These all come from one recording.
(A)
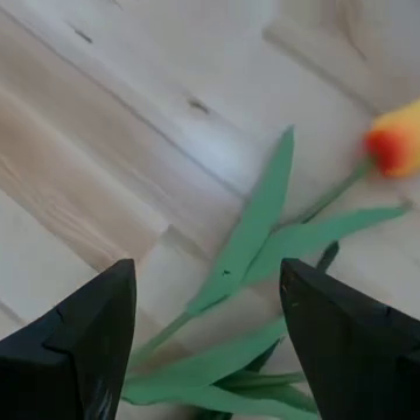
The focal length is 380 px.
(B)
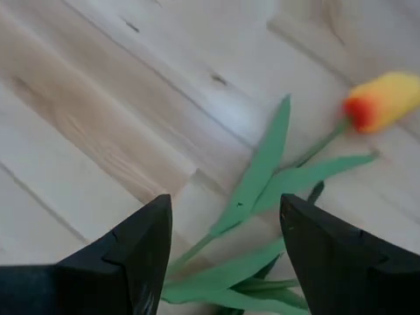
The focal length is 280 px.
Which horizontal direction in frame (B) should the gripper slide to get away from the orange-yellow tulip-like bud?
left
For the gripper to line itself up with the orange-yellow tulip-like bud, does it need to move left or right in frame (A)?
right
